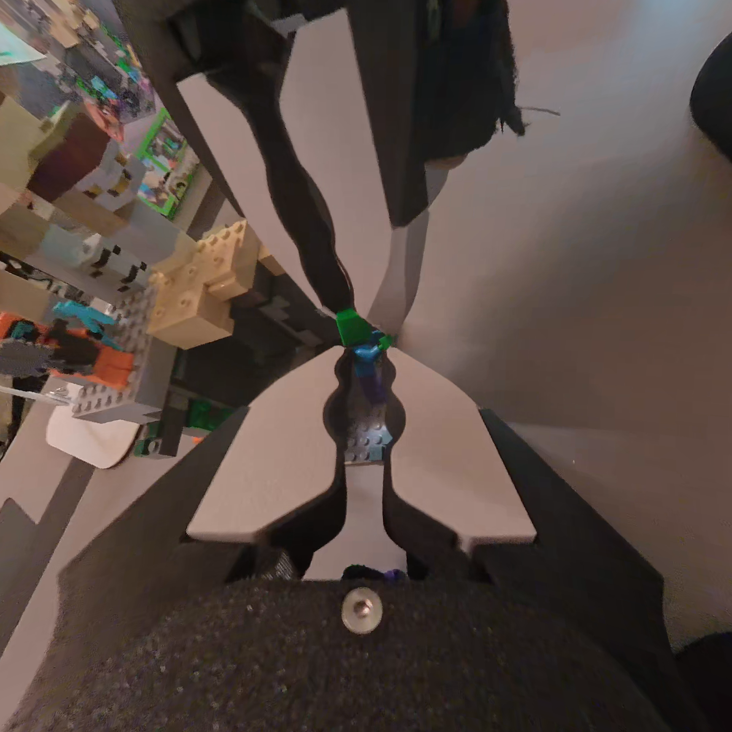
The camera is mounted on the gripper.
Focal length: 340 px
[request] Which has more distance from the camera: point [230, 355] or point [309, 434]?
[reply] point [230, 355]
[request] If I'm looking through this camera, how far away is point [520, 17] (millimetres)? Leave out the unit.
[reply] 273
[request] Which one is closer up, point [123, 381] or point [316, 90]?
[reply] point [316, 90]
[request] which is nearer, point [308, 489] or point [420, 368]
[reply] point [308, 489]
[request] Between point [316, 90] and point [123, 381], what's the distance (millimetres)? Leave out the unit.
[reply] 137
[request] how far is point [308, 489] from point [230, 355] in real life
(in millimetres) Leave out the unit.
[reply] 162
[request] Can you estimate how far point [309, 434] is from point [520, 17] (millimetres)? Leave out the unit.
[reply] 370
